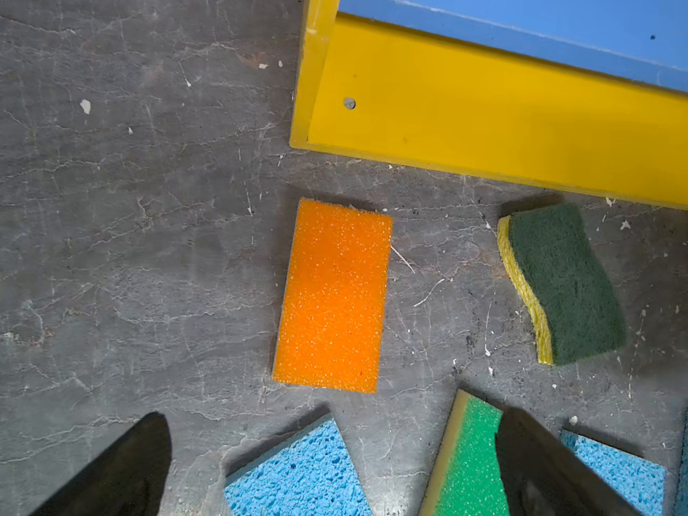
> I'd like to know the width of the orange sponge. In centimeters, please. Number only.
7
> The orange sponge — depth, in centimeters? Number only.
24
